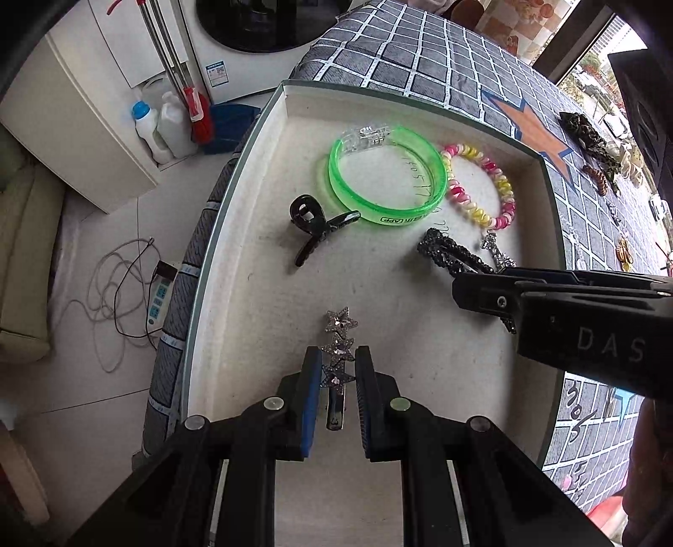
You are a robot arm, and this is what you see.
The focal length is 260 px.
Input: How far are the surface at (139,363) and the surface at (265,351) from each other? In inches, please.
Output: approximately 31.1 in
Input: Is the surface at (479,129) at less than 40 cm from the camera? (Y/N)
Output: Y
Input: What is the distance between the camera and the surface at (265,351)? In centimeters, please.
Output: approximately 13.4 cm
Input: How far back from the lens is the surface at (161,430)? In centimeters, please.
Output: approximately 11.4 cm
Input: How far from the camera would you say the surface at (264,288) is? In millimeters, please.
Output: approximately 140 mm
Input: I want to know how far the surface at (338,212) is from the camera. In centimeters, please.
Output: approximately 15.1 cm
